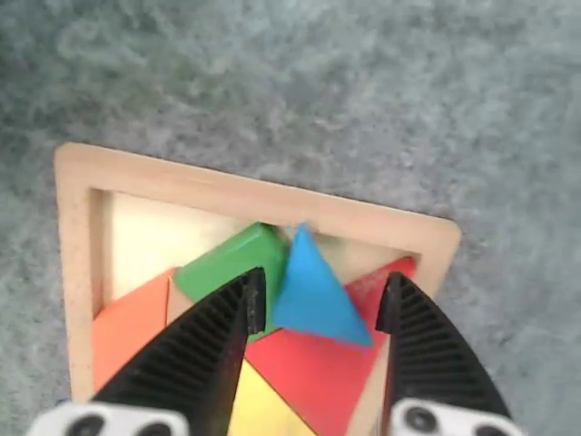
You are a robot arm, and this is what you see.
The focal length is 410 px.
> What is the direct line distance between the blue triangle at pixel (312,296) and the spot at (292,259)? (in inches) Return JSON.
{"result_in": 0.5}
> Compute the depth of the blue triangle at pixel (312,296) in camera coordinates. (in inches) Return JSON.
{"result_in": 5.1}
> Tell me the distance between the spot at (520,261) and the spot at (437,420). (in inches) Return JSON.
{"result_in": 3.4}
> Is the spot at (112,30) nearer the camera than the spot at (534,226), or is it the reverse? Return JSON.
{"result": "spot at (112,30)"}
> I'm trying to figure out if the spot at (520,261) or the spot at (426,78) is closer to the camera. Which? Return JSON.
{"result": "spot at (426,78)"}
